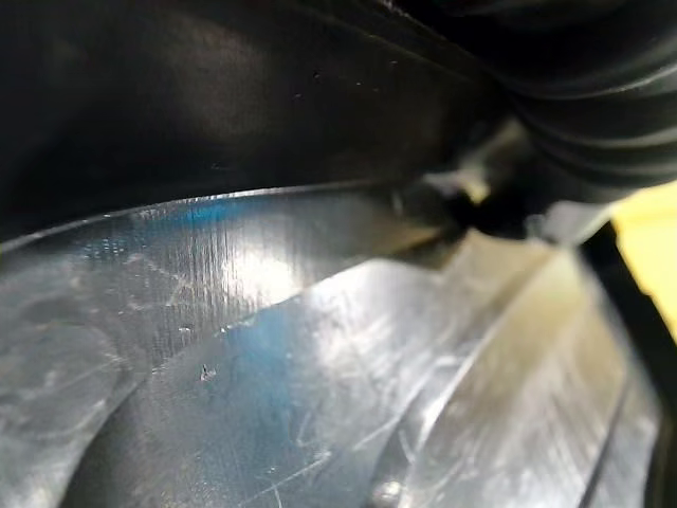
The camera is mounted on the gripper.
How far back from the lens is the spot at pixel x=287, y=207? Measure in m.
roughly 0.075 metres
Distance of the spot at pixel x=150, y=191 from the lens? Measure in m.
roughly 0.058 metres
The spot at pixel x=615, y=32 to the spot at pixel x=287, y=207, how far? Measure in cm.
roughly 6.0 centimetres
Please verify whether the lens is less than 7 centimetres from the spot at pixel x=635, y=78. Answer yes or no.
yes
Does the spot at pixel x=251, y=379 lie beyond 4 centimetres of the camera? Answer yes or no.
yes
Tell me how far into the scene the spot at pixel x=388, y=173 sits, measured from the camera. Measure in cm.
roughly 7.9 centimetres
